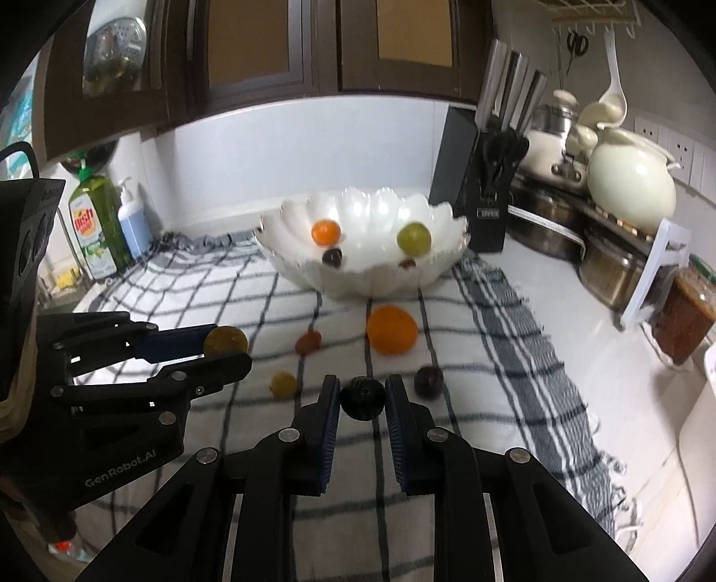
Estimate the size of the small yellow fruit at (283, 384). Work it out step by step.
True span ≈ 2.4 cm
Edges: (278, 372), (290, 399)
Apparent span = √((290 - 278)² + (399 - 372)²) = 30 px
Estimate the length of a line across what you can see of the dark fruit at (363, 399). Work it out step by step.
True span ≈ 2.1 cm
Edges: (363, 376), (363, 421)
Apparent span = 421 - 376 = 45 px
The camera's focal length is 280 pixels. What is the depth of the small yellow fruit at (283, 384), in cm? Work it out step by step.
Depth = focal length · true span / apparent span = 280 · 2.4 / 30 = 22.4 cm
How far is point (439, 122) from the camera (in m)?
0.43
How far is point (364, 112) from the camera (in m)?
0.41
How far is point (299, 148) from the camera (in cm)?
43.7
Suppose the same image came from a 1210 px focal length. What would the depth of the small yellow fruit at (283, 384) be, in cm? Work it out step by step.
Depth = focal length · true span / apparent span = 1210 · 2.4 / 30 = 96.8 cm
